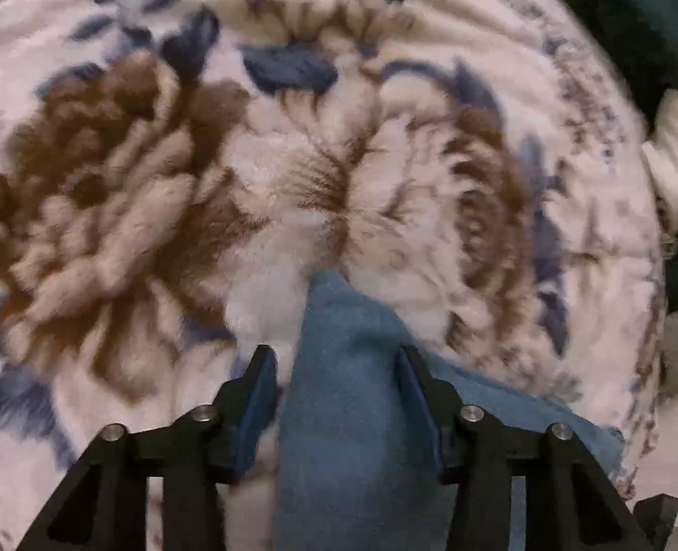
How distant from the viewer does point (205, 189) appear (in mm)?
117

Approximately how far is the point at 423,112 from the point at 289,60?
0.248 ft

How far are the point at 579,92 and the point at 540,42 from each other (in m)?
0.069

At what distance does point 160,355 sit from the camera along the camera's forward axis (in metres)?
0.113

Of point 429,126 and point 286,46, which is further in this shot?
point 429,126

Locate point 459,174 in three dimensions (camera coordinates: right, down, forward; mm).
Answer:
(65, -54, 156)

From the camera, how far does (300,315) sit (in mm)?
133

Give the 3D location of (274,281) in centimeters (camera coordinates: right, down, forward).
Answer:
(-2.7, 0.3, 12.9)

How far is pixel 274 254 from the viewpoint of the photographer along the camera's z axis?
0.418ft

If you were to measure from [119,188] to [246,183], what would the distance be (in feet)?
0.182

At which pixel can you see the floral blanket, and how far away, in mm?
(123, 228), 106 mm

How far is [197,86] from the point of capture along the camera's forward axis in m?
0.114

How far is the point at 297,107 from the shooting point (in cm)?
13.0

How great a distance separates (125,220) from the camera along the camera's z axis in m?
0.106

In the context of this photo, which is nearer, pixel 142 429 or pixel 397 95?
pixel 142 429

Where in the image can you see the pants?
(357,435)

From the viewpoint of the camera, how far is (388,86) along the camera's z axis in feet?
0.477

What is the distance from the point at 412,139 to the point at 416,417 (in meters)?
0.128
